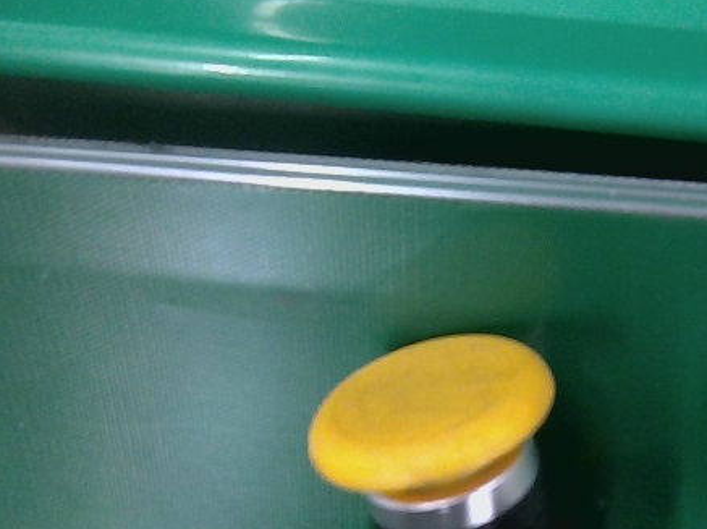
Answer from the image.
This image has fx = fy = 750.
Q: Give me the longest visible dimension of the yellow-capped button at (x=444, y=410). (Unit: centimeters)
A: I make the yellow-capped button at (x=444, y=410) about 4.1 centimeters.
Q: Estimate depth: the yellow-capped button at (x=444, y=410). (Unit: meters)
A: The yellow-capped button at (x=444, y=410) sits about 0.119 meters away.
